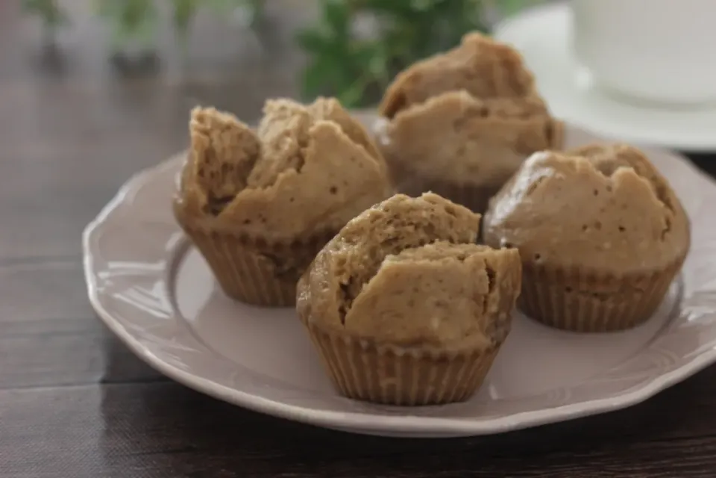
Question: how far is it the muffin paper liner at [399, 370] to the point at [299, 115]
Give it in centimetres. Round it. Digits only.
Answer: 11

Question: Which object has the greater depth, the tan colored cake at [409, 303] or the point at [299, 115]?
Answer: point at [299, 115]

Question: I need to know which is nearer the camera, the point at [179, 257] or the point at [688, 405].
Answer: point at [688, 405]

Question: please estimate depth for the muffin paper liner at [399, 370]
Give it in centimetres. Round it. Digits only.
Answer: 39

Question: Could you estimate how far the point at [255, 261] is from the camera (centimetres)? Round it. Digits only.
Answer: 45

